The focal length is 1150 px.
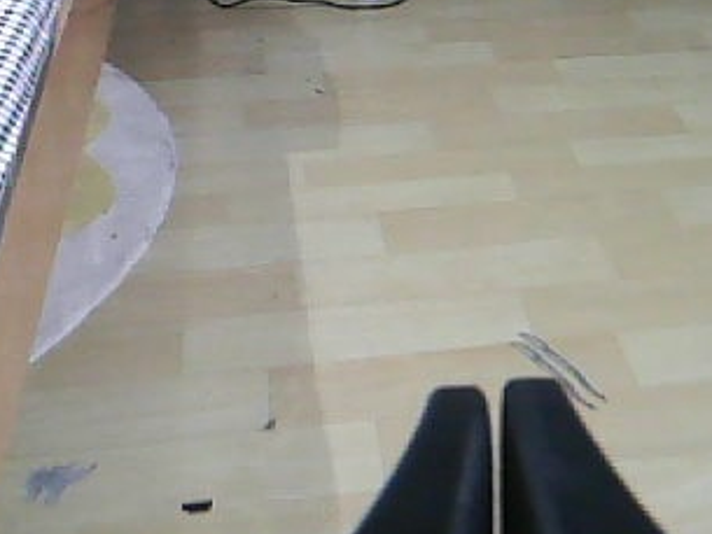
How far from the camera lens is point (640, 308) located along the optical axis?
169.7 cm

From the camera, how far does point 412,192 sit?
199.8 centimetres

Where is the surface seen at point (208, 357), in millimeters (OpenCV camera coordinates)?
(-198, 123, 1638)

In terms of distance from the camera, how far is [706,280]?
1.756 meters

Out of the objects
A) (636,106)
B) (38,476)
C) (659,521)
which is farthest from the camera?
(636,106)

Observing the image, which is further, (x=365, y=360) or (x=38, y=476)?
(x=365, y=360)

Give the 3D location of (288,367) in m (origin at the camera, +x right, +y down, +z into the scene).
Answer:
(-0.090, 0.136, 1.613)

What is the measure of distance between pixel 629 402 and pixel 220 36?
55.79 inches

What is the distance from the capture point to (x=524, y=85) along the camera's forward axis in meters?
2.347

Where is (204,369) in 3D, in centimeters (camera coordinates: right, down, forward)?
(-20.1, 13.7, 161.3)

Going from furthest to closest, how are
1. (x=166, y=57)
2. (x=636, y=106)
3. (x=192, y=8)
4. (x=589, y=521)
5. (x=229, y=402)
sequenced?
(x=192, y=8)
(x=166, y=57)
(x=636, y=106)
(x=229, y=402)
(x=589, y=521)

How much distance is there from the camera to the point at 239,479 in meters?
1.441

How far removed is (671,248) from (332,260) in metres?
0.542

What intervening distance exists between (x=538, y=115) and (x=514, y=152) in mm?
168

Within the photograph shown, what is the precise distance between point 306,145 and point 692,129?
740 mm

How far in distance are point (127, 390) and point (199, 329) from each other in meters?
0.150

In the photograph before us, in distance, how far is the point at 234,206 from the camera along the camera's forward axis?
197.1 cm

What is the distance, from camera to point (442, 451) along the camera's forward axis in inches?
4.02

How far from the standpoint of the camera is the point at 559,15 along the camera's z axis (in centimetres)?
265.6

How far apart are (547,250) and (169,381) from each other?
62.6 centimetres

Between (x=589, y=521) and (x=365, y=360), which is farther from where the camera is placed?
(x=365, y=360)

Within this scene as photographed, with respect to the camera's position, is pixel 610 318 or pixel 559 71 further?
pixel 559 71

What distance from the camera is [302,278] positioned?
178.6cm
